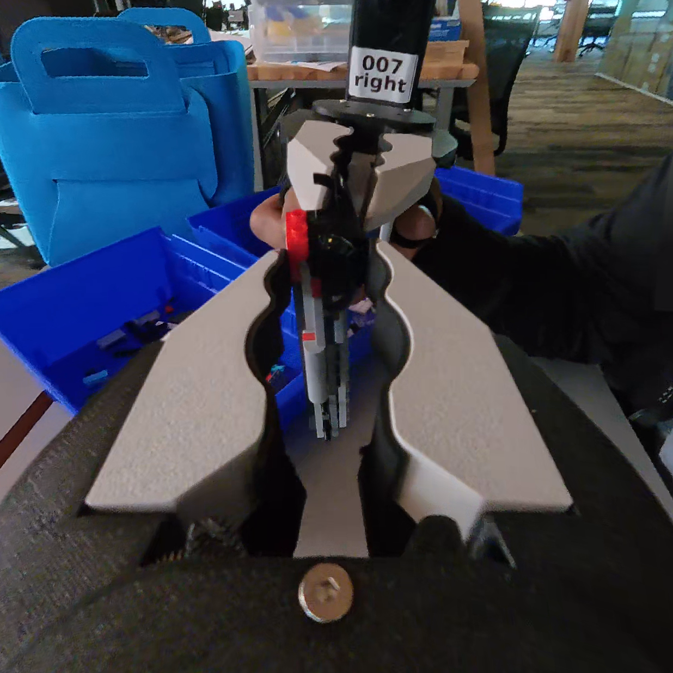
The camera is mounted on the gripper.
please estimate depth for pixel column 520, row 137 3878 millimetres.
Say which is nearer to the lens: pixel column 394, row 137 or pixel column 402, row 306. Pixel column 402, row 306.
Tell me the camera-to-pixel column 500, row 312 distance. 416 millimetres.
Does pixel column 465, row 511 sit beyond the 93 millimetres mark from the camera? No.
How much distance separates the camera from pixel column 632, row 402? 450 millimetres.
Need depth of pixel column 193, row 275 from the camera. 532 millimetres.
